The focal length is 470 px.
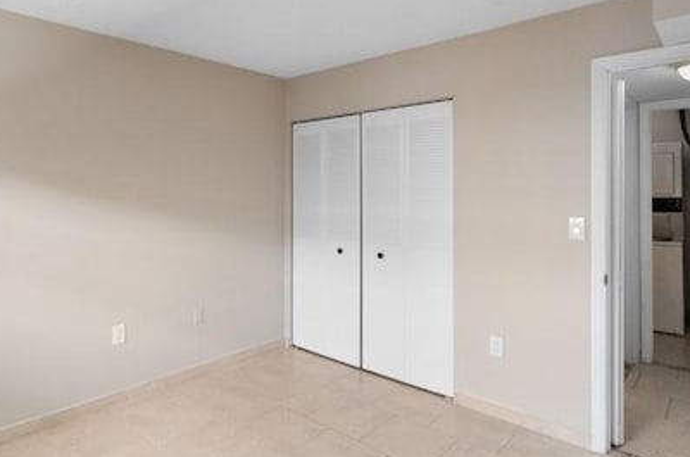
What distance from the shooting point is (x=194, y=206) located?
10.8 feet

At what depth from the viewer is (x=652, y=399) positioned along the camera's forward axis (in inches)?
131

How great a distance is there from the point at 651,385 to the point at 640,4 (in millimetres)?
2523

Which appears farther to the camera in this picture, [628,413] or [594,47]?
[628,413]

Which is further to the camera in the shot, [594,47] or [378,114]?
[378,114]

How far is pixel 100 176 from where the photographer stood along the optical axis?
2733 millimetres

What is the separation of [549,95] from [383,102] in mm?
1092

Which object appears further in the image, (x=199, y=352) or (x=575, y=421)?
(x=199, y=352)

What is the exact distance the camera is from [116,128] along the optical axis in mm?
2792

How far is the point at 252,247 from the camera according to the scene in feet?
12.3

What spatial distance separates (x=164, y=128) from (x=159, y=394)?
1.78 m

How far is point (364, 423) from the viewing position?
9.25 ft

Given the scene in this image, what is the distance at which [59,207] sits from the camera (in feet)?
8.37

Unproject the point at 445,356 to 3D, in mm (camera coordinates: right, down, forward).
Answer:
(621, 804, 3178)

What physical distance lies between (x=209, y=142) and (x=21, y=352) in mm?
1794

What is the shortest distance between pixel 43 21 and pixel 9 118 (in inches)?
23.6

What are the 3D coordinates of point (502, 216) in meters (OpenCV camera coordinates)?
(0.90, -0.08, 2.88)

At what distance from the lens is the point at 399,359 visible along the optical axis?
11.2ft

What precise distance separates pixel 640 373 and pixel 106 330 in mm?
3764

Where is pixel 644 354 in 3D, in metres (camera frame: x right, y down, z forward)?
(2.29, 0.96, 4.05)

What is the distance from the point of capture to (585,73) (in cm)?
256
